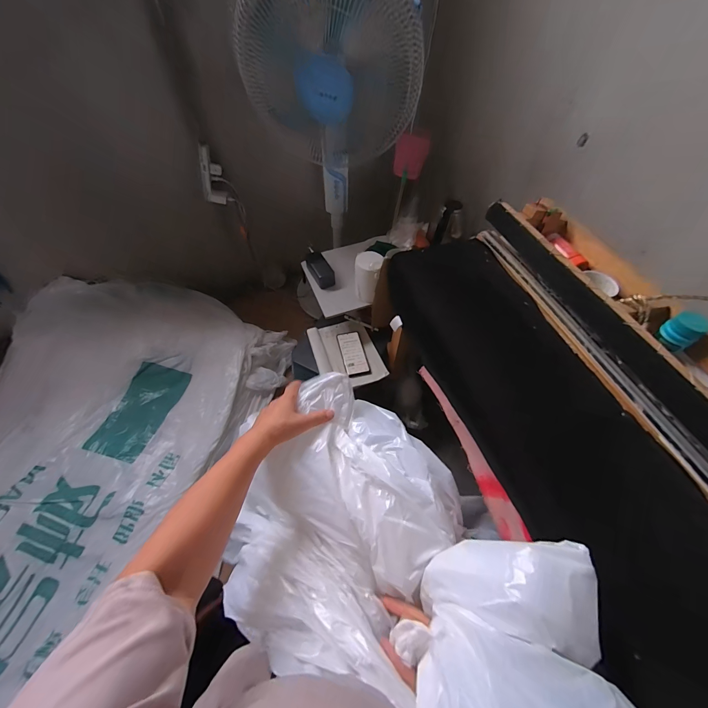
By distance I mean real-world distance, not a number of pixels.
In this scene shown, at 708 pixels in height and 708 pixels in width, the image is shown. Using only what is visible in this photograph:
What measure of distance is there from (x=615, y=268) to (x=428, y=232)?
610 mm

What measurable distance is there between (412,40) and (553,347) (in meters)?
0.703

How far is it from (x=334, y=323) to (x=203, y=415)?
22.48 inches

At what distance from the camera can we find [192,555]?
32.1cm

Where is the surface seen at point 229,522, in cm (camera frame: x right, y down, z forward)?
(-14.8, 20.0, 36.7)

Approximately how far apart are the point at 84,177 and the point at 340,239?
0.850m

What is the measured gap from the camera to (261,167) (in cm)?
127.4

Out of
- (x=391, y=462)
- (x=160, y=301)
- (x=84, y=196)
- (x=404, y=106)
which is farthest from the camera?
(x=160, y=301)

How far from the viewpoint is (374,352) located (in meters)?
0.990

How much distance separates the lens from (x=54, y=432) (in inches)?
41.22

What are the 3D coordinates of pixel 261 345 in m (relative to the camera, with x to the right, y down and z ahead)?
(-0.375, -0.034, 1.255)

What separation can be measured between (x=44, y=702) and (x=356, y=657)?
272 millimetres

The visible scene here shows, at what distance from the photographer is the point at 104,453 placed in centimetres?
101.1

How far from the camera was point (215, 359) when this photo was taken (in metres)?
1.208

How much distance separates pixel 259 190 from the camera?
1.320 m

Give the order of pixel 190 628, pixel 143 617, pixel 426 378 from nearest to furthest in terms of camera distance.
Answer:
pixel 143 617 < pixel 190 628 < pixel 426 378

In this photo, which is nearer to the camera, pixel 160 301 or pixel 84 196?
pixel 84 196

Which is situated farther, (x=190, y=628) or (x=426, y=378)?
(x=426, y=378)

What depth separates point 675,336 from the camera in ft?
1.635

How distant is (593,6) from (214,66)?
1.053 metres

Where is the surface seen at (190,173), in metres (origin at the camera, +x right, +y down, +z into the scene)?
(-0.593, -0.657, 1.128)

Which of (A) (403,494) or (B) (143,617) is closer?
(B) (143,617)

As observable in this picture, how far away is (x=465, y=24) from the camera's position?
96.2 centimetres
